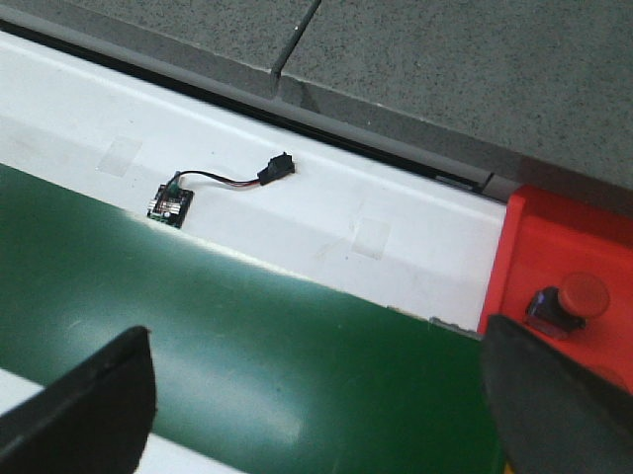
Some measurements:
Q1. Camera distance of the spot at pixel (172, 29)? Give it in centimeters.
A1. 46.5 centimeters

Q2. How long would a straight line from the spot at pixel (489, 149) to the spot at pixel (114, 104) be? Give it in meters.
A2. 0.397 meters

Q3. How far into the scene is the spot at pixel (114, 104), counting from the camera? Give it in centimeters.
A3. 54.2 centimeters

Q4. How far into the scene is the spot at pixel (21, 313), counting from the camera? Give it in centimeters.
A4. 36.9 centimeters

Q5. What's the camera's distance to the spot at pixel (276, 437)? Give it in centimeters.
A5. 33.7 centimeters

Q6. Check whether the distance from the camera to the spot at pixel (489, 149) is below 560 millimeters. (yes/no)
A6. yes

